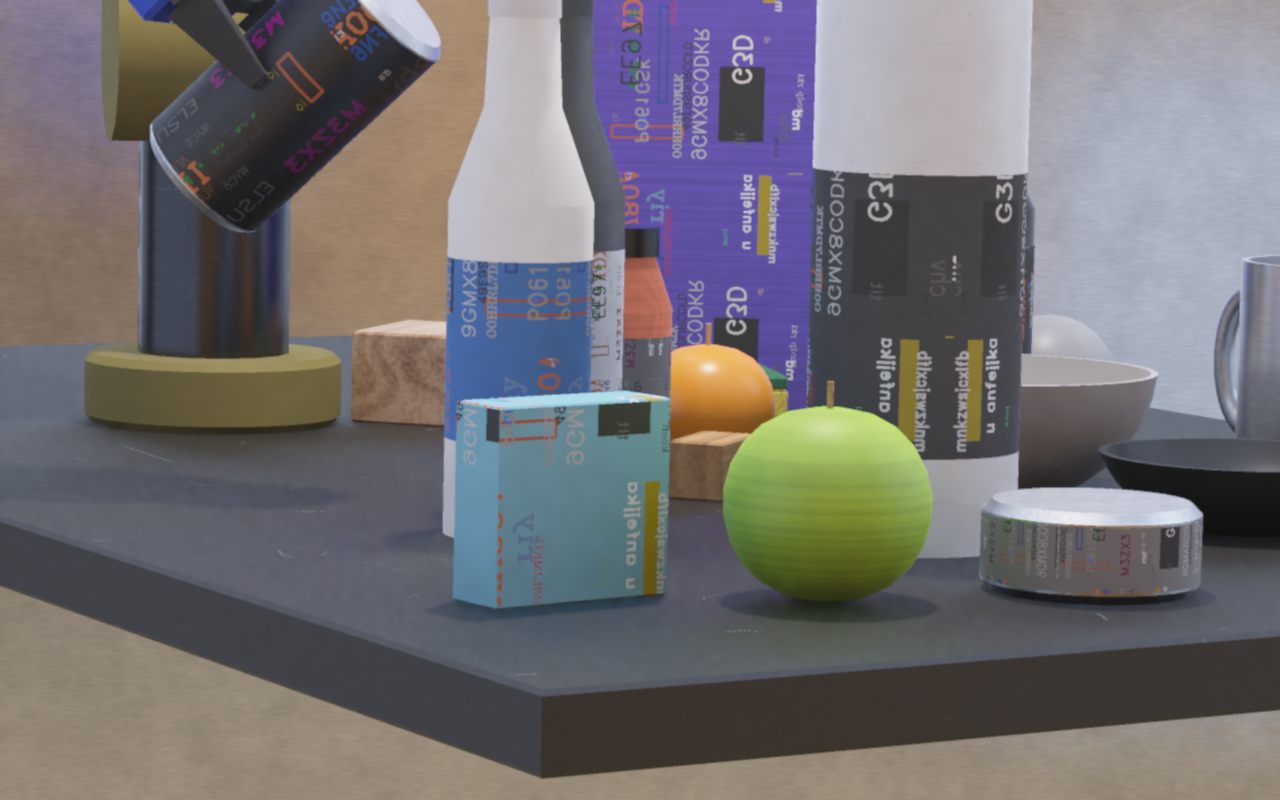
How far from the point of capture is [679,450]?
75.39 inches

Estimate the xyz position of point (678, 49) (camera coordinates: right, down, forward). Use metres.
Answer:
(0.019, -0.177, 2.178)

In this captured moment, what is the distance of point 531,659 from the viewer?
148.3 centimetres

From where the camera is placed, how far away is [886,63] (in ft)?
5.687

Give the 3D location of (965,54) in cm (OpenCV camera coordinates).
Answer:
(13.0, -13.8, 173.2)

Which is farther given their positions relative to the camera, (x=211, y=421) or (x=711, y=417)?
(x=211, y=421)

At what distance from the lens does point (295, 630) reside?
157.7cm

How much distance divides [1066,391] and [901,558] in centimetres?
30.5

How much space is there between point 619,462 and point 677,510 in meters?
0.266

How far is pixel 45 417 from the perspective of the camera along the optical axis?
7.172 feet

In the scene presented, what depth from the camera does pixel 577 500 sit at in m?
1.607

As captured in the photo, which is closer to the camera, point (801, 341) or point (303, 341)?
point (801, 341)

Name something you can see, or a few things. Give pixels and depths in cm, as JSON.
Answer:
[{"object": "box", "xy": [561, 499], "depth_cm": 160.3}, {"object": "bottle", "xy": [518, 234], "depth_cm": 175.4}]

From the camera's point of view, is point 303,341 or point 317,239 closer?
point 303,341

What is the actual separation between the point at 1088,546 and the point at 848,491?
0.333 ft

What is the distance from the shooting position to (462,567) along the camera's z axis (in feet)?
5.268

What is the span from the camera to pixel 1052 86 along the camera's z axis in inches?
176.02

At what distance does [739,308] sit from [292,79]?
396 mm
